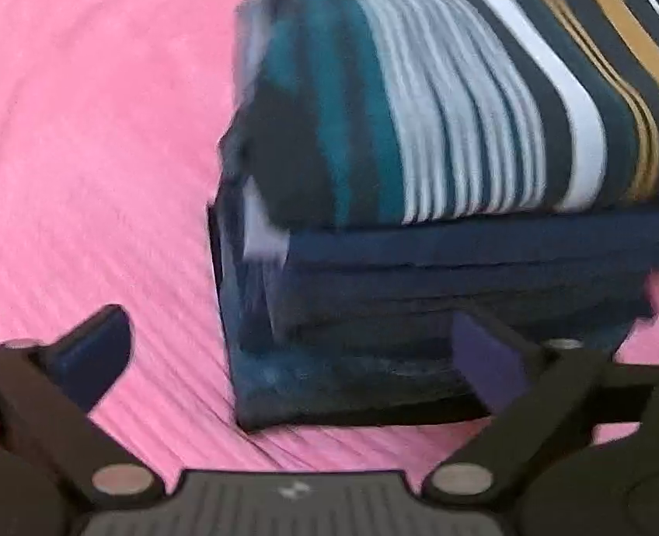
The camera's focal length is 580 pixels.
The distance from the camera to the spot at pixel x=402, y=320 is 33.4 cm.
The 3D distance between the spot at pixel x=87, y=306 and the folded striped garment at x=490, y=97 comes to 37.6 cm.
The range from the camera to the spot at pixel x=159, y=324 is 47.3 cm.
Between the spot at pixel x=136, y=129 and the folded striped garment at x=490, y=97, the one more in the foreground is the folded striped garment at x=490, y=97.
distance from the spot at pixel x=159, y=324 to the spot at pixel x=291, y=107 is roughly 28.0 cm
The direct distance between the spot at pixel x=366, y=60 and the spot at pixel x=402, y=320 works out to 14.9 cm.
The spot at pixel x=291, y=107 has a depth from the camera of 25.3 cm.
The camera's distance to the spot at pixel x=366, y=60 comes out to 25.8 cm.
